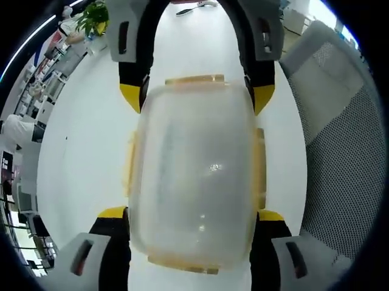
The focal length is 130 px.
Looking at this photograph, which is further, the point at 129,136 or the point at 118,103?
the point at 118,103

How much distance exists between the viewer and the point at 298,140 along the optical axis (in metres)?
0.148

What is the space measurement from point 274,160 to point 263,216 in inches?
3.86

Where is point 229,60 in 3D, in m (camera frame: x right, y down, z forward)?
(0.074, -0.186, 0.211)

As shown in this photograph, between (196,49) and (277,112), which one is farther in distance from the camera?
(196,49)

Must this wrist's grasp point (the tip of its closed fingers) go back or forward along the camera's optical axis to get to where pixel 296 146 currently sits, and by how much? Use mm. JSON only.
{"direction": "forward", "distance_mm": 22}

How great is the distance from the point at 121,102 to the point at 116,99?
0.089 feet

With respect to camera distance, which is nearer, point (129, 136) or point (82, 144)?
point (129, 136)

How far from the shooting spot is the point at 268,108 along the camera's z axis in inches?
6.70

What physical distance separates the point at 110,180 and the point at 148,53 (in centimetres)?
20.9

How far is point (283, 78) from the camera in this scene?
0.178 m

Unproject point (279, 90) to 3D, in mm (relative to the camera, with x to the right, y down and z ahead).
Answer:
(155, -108, 174)

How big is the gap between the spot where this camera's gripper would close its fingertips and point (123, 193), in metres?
0.127

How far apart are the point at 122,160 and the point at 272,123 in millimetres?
249

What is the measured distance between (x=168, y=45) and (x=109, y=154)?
325 mm

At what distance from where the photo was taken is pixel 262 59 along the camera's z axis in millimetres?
63

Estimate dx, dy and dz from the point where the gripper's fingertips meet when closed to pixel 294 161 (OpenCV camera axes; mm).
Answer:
(149, -34, 18)

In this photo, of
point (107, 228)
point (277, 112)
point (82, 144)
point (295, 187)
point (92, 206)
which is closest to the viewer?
point (107, 228)

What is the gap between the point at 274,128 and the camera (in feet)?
0.527

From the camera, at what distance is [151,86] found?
0.227 meters

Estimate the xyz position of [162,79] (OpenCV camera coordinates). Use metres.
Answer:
(-0.063, -0.142, 0.227)

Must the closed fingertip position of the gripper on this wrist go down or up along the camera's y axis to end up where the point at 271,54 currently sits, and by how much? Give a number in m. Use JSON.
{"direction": "up", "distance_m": 0.116}

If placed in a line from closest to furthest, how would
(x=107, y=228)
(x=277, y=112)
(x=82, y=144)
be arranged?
1. (x=107, y=228)
2. (x=277, y=112)
3. (x=82, y=144)

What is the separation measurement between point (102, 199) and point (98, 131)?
151 mm

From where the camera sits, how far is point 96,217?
18.1 centimetres

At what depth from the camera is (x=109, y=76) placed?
0.292m

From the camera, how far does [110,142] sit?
0.213 m
